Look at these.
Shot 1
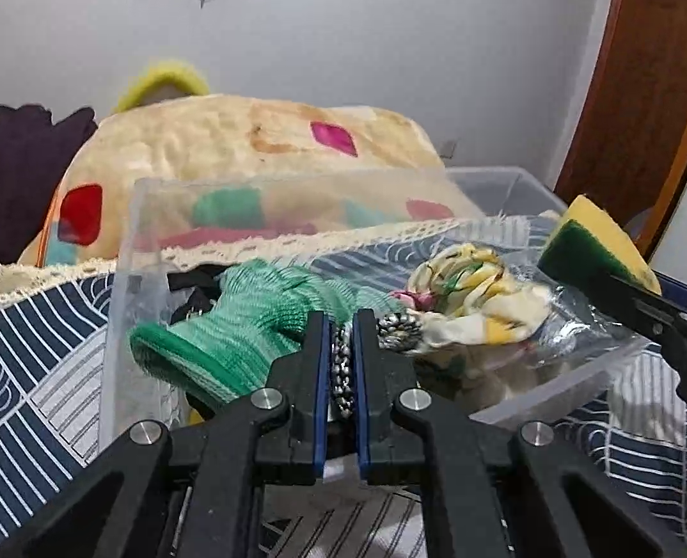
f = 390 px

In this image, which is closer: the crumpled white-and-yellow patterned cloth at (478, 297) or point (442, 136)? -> crumpled white-and-yellow patterned cloth at (478, 297)
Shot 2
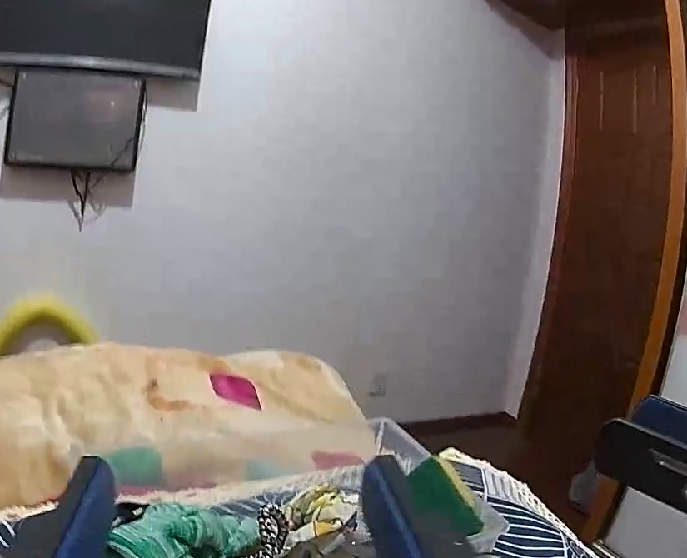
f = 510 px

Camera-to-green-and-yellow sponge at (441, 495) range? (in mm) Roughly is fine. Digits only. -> 299
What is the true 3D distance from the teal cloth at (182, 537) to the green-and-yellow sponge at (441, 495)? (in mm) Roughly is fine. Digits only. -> 160
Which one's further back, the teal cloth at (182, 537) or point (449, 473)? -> point (449, 473)
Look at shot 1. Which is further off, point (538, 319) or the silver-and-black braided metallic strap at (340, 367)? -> point (538, 319)
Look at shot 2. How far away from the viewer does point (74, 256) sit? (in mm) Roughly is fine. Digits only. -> 1389
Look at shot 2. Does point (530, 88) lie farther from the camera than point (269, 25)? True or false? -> true
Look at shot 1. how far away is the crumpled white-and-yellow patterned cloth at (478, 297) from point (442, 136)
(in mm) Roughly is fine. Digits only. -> 1780
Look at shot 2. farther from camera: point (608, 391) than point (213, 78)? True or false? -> true
